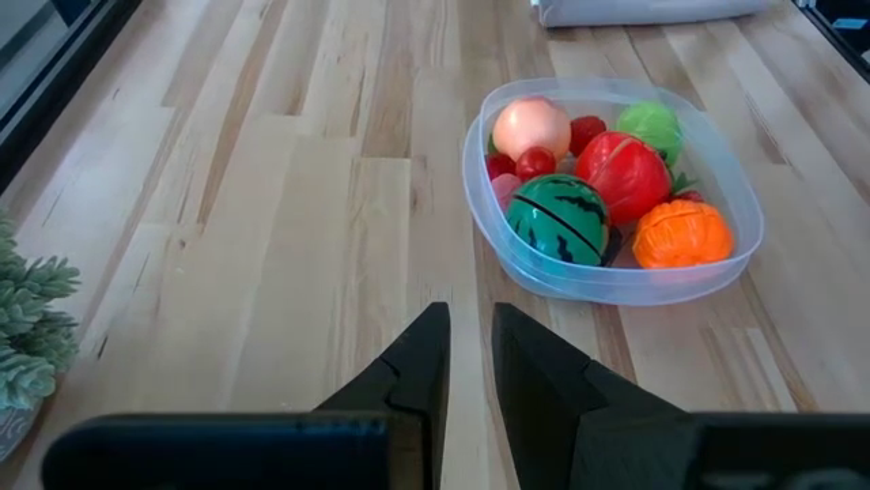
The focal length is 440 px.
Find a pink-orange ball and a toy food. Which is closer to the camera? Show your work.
Pink-orange ball: at (533, 123), depth ~ 28.7 cm
Toy food: at (684, 238), depth ~ 23.9 cm
Compare the depths: 23.9 < 28.7
Closer: toy food
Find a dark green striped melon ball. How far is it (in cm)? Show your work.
Location: (558, 211)
Edges: (512, 200), (607, 231)
Size in the image = sqrt((607 - 512)**2 + (231 - 200)**2) = 100 px
Physical size ~ 5.7 cm
Distance = focal length * physical size / size in the image = 440 * 5.7 / 100 = 25.1 cm
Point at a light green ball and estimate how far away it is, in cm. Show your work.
Location: (647, 121)
Edges: (627, 108), (682, 146)
Size in the image = sqrt((682 - 627)**2 + (146 - 108)**2) = 67 px
Physical size ~ 4.6 cm
Distance = focal length * physical size / size in the image = 440 * 4.6 / 67 = 30.2 cm
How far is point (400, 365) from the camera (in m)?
0.072
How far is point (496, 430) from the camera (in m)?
0.227
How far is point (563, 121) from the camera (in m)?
0.294
